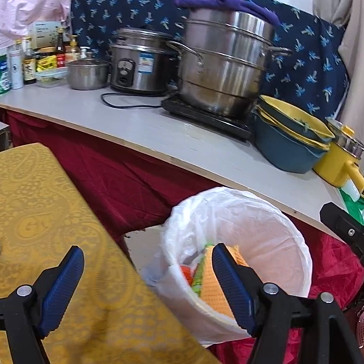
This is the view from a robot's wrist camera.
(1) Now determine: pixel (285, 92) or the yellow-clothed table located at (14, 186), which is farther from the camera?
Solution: pixel (285, 92)
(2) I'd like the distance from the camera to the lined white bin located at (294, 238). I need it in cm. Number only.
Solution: 34.3
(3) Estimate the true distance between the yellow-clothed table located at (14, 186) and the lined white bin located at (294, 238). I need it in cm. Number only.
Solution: 52.1
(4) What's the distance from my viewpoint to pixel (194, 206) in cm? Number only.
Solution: 33.5
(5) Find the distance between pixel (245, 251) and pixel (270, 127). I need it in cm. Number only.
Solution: 29.7
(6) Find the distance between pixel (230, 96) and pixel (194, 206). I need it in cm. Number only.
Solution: 36.6
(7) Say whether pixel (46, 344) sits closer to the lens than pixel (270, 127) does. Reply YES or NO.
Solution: YES
